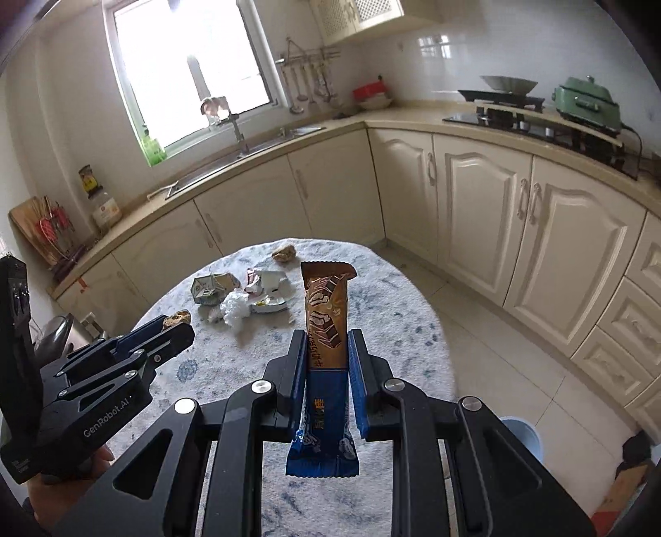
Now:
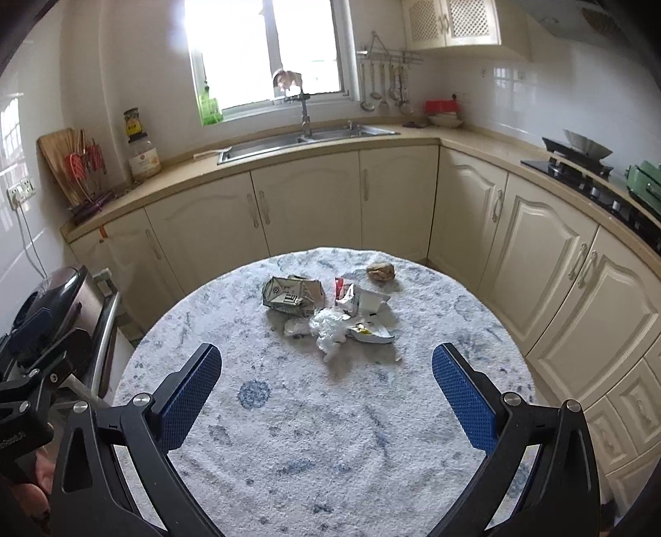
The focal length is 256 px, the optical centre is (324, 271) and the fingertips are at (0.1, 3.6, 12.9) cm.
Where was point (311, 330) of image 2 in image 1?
[221, 312]
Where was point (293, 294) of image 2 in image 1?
[209, 287]
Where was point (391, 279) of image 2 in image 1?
[292, 258]
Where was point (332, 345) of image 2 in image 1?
[234, 319]
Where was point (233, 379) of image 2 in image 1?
[174, 363]
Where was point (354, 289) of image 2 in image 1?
[260, 273]
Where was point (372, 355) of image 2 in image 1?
[271, 322]
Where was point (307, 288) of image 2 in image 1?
[218, 280]
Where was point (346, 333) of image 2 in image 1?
[249, 308]
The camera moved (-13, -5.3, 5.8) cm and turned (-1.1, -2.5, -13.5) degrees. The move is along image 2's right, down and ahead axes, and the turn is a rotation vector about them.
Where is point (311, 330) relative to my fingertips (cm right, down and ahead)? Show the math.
Same point in image 1: (221, 312)
Lens distortion: too large to triangulate
Estimated depth ~ 30.1 cm
Right of the camera ~ -1.6 cm
Down from the camera ~ 7.2 cm
Offset = (right, down, depth) - fingertips = (-1.6, 7.2, 30.1) - (0.1, 3.6, 12.9) = (-1.7, 3.6, 17.2) cm
Would closing now pinch that exact spot? no
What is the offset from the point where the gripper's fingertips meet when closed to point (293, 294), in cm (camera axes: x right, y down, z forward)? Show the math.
Same point in image 1: (209, 287)
Lens distortion: too large to triangulate
Estimated depth ~ 33.5 cm
Right of the camera = (x - centre x) * depth / focal length = (293 - 324) * 33.5 / 256 = -4.1 cm
Down from the camera = (y - centre y) * depth / focal length = (294 - 271) * 33.5 / 256 = 3.0 cm
Offset = (right, down, depth) - fingertips = (-4.1, 3.0, 33.5) - (0.1, 3.6, 12.9) = (-4.2, -0.6, 20.6) cm
Would closing now pinch that exact spot? no
